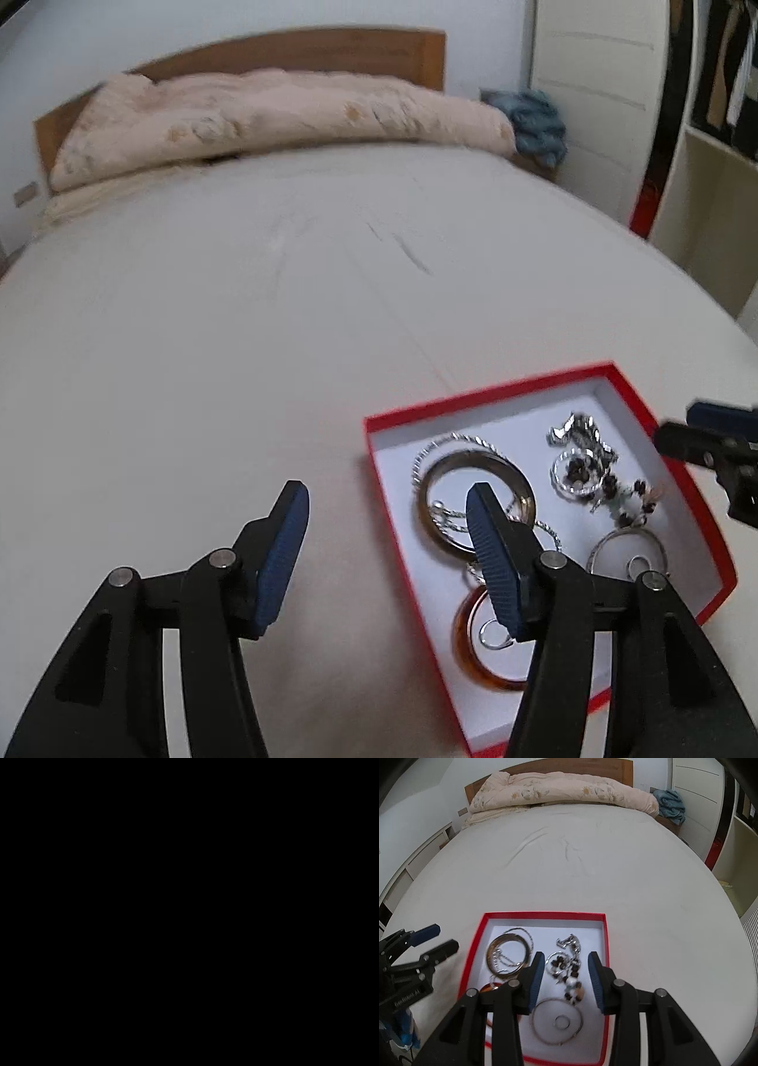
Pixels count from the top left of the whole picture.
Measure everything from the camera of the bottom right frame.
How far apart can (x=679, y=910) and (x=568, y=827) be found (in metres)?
0.510

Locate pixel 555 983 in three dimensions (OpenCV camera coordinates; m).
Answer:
(-0.015, 0.090, 0.183)

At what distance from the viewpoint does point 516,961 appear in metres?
0.207

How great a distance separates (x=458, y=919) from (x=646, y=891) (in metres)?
0.429

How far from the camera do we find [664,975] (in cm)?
17.4

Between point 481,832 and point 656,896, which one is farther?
point 481,832

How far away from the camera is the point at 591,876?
12.34 inches

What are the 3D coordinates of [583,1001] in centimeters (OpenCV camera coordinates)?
(2.1, 10.8, 16.4)

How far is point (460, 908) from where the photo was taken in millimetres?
292

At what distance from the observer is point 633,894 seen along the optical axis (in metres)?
0.274

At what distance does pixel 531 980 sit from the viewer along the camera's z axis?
0.083m

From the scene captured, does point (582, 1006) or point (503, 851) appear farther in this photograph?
point (503, 851)

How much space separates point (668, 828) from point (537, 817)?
121.6 cm

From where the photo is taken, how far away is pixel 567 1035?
139mm

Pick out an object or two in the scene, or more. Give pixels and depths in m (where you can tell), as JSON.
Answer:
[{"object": "folded floral quilt", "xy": [559, 791]}, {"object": "brown bangle", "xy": [493, 945]}, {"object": "shallow red box", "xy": [544, 914], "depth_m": 0.215}, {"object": "white bed sheet", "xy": [639, 876], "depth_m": 0.309}, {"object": "beaded bracelet", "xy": [570, 971]}, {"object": "blue cloth", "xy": [670, 804]}]

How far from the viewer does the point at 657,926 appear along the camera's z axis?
226 mm

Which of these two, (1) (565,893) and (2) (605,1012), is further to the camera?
(1) (565,893)

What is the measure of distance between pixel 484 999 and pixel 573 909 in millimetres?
214
